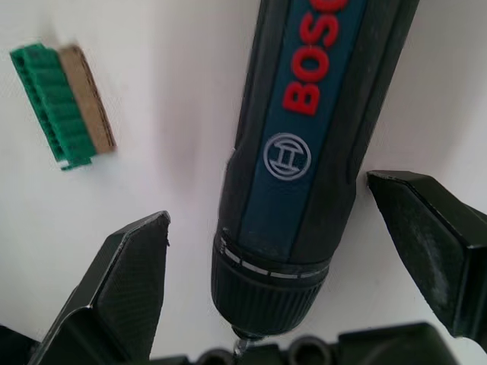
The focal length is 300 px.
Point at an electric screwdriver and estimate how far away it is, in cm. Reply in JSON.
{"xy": [325, 55], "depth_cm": 7.0}
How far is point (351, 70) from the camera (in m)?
0.07
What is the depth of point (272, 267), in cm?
8.9
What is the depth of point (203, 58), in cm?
10.5
